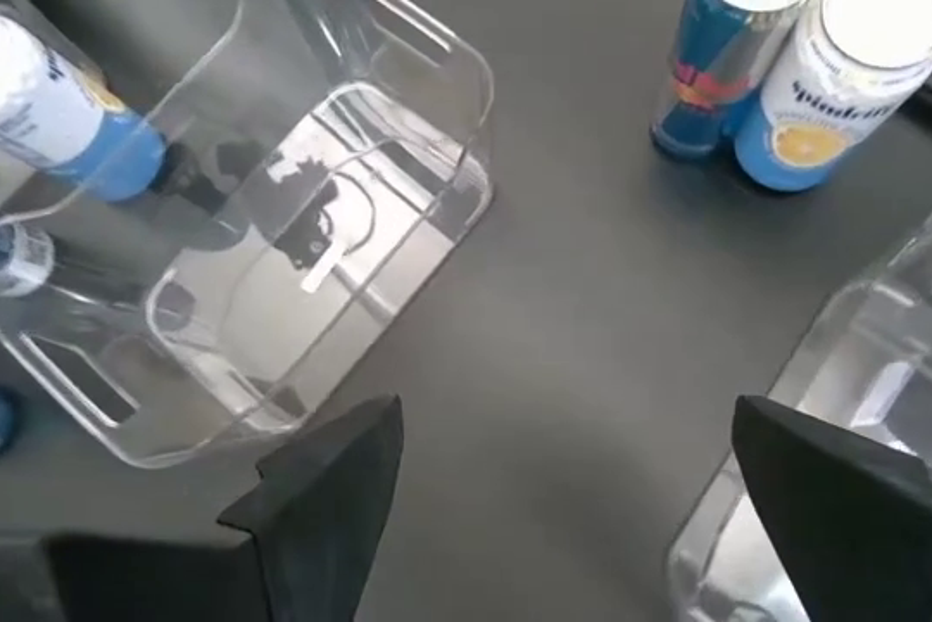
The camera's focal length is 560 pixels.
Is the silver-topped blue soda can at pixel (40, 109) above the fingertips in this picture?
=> Yes.
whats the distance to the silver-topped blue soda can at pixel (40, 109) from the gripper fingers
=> About 366 mm.
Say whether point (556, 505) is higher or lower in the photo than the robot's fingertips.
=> Lower.
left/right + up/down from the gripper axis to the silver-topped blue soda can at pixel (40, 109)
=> Left 277 mm, up 54 mm.
